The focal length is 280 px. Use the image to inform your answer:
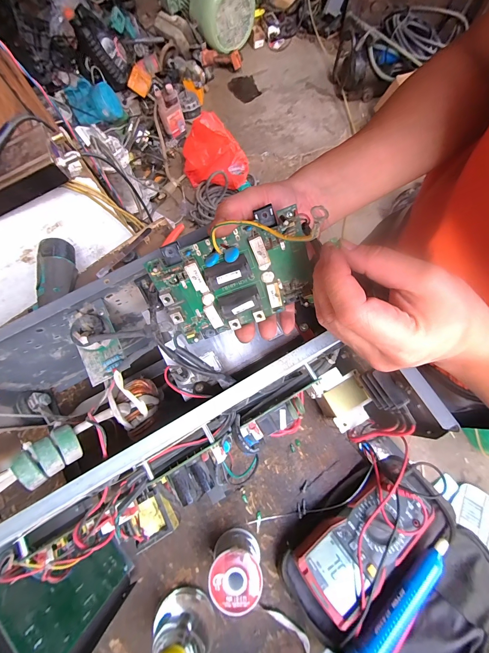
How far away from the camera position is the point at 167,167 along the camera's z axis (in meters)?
1.518

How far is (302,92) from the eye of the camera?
1.637 meters

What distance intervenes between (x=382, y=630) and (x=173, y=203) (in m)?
1.602

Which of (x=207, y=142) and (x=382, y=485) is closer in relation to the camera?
(x=382, y=485)

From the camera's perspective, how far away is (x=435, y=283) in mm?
177

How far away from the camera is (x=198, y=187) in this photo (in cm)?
143.6

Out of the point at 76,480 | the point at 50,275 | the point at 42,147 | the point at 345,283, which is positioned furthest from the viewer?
the point at 50,275

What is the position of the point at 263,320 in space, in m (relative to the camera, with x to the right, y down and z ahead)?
(0.017, -0.005, 0.250)

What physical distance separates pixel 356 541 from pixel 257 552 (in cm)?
13.1

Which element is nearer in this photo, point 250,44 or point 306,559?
point 306,559

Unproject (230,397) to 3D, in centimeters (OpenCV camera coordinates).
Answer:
(-1.3, 6.6, 25.9)

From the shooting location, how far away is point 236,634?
1.190ft

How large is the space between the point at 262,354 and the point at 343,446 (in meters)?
0.231

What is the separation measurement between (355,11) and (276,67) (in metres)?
0.484

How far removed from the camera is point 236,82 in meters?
1.678

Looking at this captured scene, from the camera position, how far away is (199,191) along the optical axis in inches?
56.22

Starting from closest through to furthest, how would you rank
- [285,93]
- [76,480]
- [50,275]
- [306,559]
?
[76,480] → [306,559] → [50,275] → [285,93]

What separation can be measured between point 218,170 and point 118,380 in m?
1.309

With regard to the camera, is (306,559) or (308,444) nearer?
(306,559)

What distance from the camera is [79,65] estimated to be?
56.04 inches

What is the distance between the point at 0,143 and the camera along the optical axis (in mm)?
398

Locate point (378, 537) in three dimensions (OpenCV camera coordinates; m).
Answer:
(0.173, 0.271, 0.360)

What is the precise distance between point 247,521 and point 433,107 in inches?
21.00
